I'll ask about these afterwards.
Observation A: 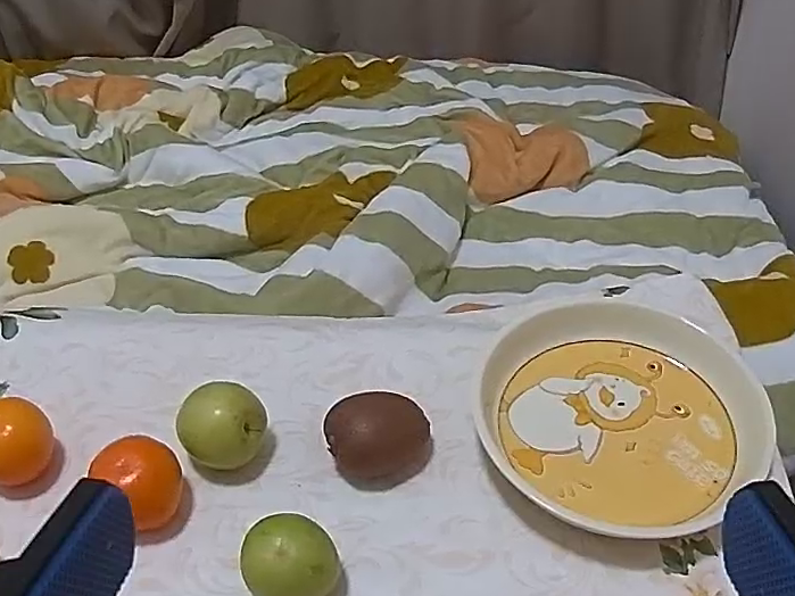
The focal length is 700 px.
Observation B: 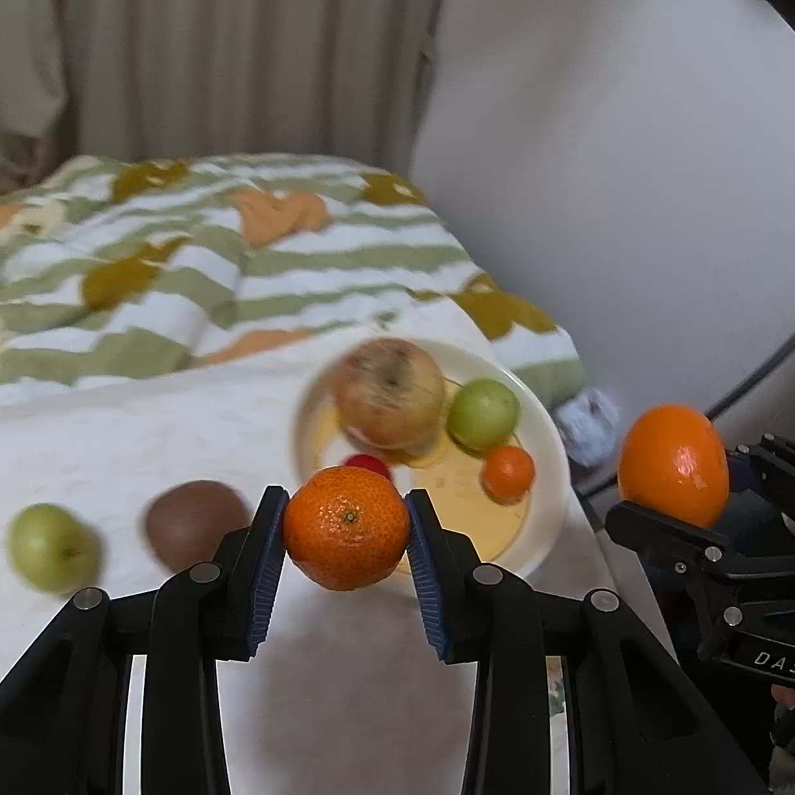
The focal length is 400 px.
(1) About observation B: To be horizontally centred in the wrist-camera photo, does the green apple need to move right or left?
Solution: right
